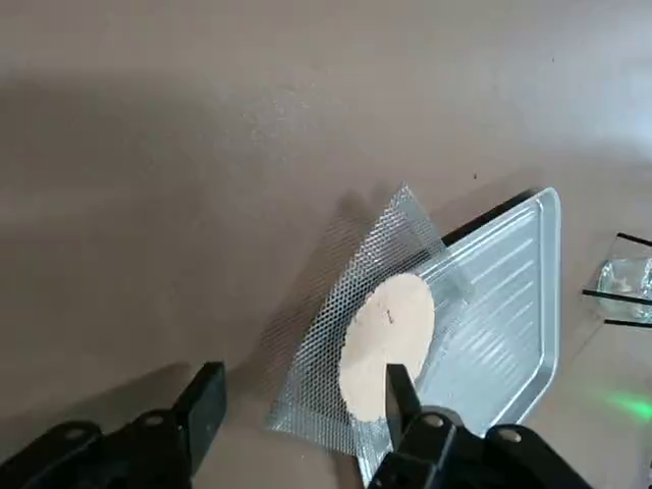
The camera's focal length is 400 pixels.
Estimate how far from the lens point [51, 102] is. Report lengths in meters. about 0.118 meters
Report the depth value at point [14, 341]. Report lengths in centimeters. about 12.1 centimeters
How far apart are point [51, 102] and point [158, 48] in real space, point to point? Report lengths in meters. about 0.039 meters
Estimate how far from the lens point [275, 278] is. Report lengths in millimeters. about 179 millimeters
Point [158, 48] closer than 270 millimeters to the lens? yes
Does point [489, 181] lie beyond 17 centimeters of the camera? yes
